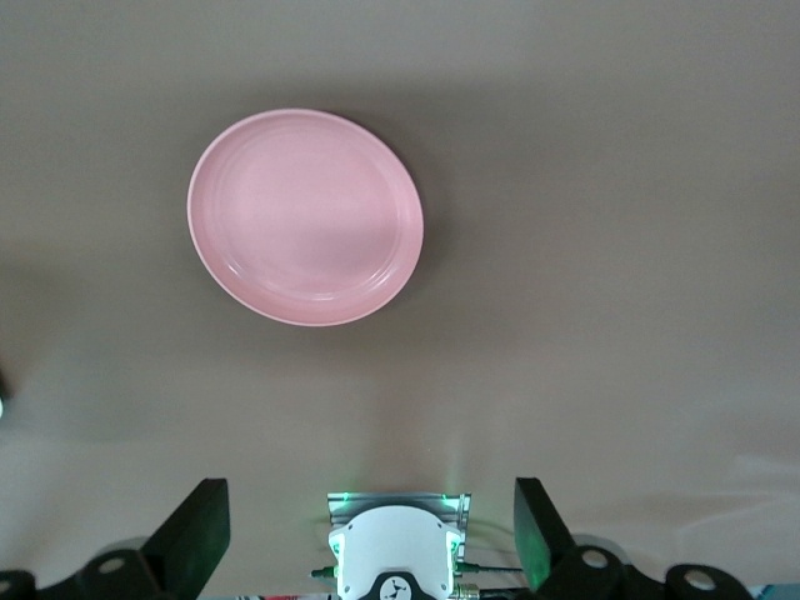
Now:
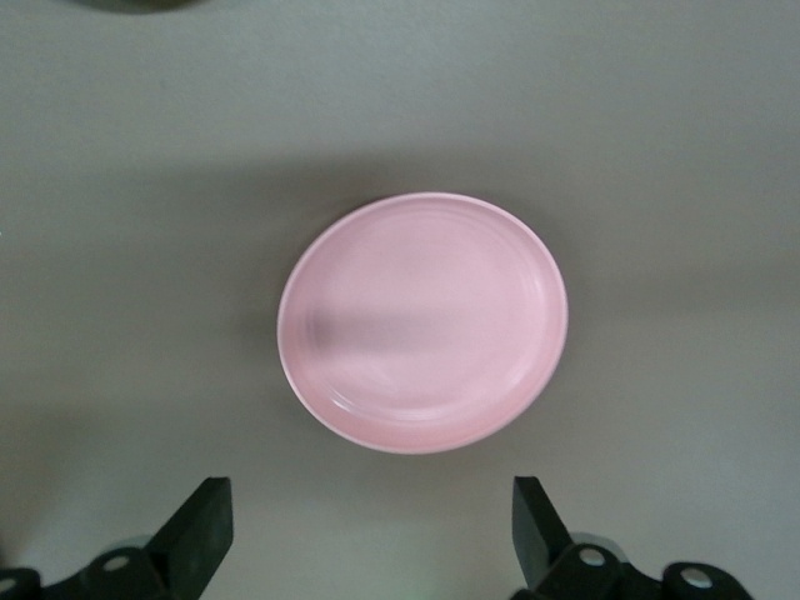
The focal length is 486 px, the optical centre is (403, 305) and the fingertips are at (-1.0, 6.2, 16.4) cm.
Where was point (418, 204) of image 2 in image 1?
[290, 119]
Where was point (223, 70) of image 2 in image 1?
out of view
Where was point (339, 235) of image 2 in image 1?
[229, 143]
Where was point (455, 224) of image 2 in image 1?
[326, 136]
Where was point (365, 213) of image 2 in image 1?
[245, 124]
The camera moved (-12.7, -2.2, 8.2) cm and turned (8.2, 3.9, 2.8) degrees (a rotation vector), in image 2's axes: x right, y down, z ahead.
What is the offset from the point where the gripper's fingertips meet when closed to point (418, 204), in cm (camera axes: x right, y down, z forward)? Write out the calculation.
Match in image 1: (290, 119)
Lens distortion: small
Without the rotation = (290, 119) rotated by (-8.2, -3.9, -2.8) degrees = (253, 199)
Parallax in x = 253 − 418 = -165 px
Pixels from centre = 253 − 403 = -150 px
Depth = (focal length × move right − pixels from centre × move ahead) ÷ parallax = (486 × (-12.7) − (-150) × 8.2) ÷ (-165) = (-6172.2 − (-1230)) ÷ (-165) = -4942.2 ÷ (-165) = 30.0 cm
Right of the camera = (x − centre x) × depth ÷ focal length = (418 − 403) × 30.0 ÷ 486 = 0.9 cm
Down from the camera = (y − centre y) × depth ÷ focal length = (204 − 305) × 30.0 ÷ 486 = -6.2 cm
Offset = (right, down, depth) − fingertips = (0.9, -6.2, 30.0) − (-1.0, 6.2, 16.4) = (1.9, -12.4, 13.6) cm
If I closed now, would that point be between the fingertips? no
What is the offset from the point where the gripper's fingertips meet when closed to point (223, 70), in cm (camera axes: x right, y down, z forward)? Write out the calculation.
Match in image 1: out of view, so can't triangulate
Depth ≈ 27.2 cm
Right of the camera ≈ -10.2 cm
Down from the camera ≈ -13.3 cm
Offset = (right, down, depth) − fingertips = (-10.2, -13.3, 27.2) − (-1.0, 6.2, 16.4) = (-9.2, -19.5, 10.8) cm
If I closed now, would that point be between the fingertips? no
